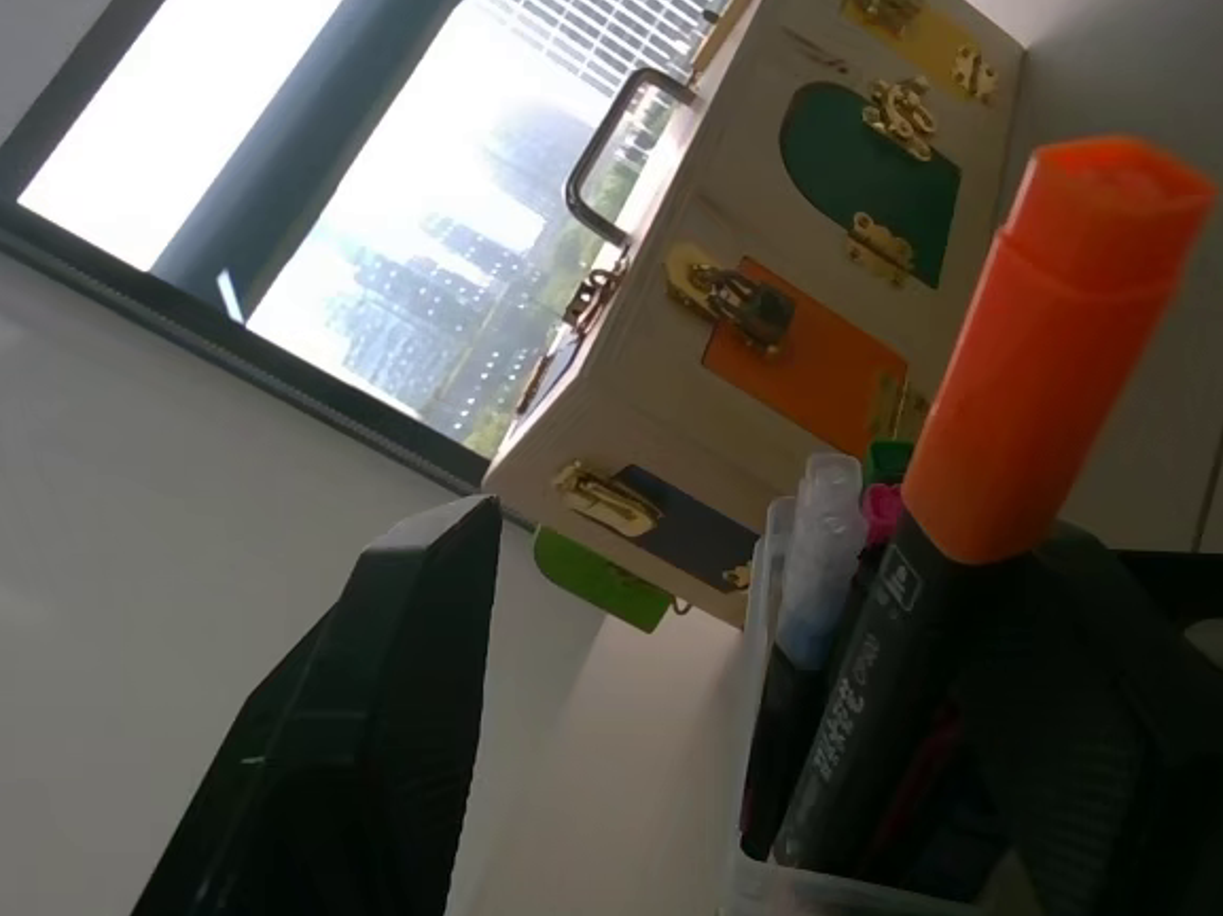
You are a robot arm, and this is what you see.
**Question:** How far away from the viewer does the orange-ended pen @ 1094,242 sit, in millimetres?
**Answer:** About 62 millimetres.

